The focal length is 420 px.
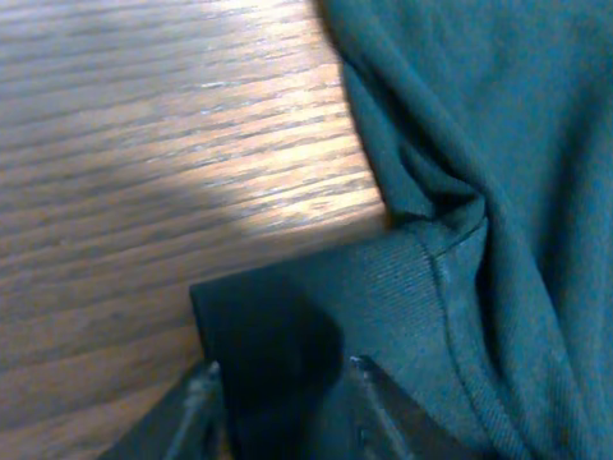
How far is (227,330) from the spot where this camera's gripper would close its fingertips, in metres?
0.018

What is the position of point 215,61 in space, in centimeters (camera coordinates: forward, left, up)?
(12.8, 2.9, 5.2)

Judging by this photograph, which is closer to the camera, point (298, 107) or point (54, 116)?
point (54, 116)

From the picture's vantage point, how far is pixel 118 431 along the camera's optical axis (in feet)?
0.315

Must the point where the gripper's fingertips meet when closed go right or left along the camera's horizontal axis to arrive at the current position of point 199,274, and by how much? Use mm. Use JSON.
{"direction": "left", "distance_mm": 23}

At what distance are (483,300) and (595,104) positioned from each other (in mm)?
93

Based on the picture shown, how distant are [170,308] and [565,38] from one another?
0.583 ft

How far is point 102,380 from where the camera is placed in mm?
98

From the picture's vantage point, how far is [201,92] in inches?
4.89

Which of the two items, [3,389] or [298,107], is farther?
[298,107]

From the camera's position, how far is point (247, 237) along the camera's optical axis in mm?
117

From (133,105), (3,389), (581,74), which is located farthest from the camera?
(581,74)

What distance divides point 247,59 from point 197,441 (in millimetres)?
109

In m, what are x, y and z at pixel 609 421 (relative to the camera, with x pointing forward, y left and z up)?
(0.126, -0.090, -0.057)

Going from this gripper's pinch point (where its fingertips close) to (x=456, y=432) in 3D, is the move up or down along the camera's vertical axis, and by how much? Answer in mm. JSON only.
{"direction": "down", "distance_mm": 21}

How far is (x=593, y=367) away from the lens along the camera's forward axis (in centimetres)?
12.9

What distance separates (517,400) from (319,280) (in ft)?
0.215

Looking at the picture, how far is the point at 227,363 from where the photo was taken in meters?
0.101

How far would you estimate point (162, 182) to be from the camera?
11.4cm

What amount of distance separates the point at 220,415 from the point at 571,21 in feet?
0.639

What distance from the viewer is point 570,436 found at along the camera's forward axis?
118 millimetres

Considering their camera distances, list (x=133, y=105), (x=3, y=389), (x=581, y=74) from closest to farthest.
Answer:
1. (x=3, y=389)
2. (x=133, y=105)
3. (x=581, y=74)

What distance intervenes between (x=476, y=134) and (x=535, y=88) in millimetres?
36

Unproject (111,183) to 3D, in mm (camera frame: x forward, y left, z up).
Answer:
(110, 53, 13)

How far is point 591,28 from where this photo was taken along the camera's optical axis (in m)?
0.171

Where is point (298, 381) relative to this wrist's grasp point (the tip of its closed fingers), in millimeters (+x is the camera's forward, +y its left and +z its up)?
(10, -4, -4)
